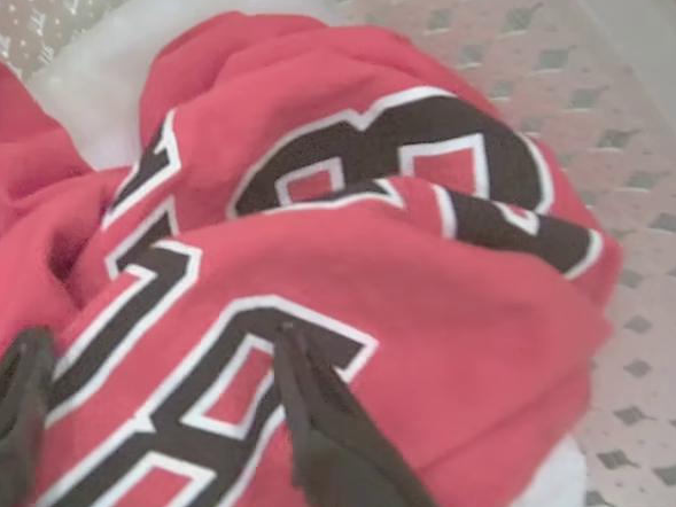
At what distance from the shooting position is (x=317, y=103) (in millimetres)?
133

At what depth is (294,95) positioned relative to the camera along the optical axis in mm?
130

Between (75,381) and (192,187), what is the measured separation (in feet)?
0.16

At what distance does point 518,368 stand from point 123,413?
0.07 metres

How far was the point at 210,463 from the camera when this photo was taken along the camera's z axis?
0.307ft

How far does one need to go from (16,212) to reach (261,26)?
82mm

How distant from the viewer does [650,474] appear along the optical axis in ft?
0.52

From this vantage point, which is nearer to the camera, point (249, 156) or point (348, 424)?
point (348, 424)

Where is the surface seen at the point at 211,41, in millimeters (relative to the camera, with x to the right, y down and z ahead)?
(-34, -58, 151)

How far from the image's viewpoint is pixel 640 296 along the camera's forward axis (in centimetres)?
17.9

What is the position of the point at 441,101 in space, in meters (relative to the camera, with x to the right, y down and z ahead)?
(0.022, -0.034, 0.139)

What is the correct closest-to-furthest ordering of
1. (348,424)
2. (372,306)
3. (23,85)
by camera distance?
(348,424)
(372,306)
(23,85)

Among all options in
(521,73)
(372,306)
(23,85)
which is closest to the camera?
(372,306)

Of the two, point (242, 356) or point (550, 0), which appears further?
point (550, 0)

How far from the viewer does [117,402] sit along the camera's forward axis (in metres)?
0.09

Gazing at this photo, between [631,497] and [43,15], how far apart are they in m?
0.20

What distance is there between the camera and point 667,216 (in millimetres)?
166

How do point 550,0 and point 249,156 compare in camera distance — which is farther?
point 550,0

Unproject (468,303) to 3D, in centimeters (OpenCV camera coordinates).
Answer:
(2.3, 0.9, 11.3)

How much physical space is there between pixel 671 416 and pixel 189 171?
0.14 m

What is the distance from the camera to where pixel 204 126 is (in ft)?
0.40

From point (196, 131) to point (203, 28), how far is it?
4.7 cm

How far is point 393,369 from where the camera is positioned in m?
0.11
